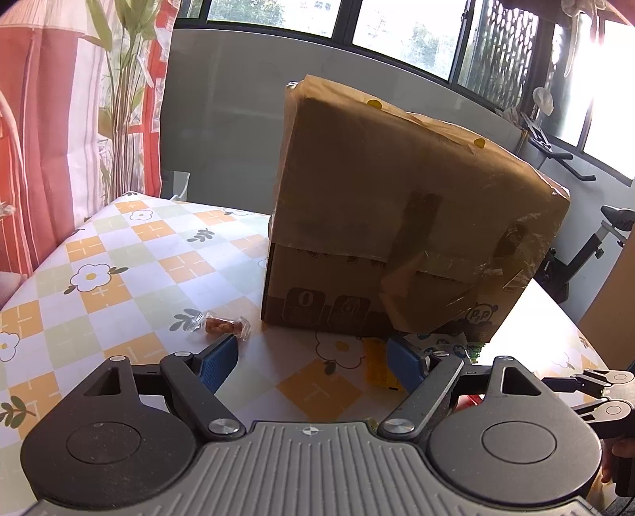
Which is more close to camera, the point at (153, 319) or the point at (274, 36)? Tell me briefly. The closer one is the point at (153, 319).
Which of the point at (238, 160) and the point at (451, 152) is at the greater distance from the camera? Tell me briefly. The point at (238, 160) is more distant.
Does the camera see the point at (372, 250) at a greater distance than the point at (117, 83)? nope
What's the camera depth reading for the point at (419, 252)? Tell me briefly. It's about 24.3 cm away.
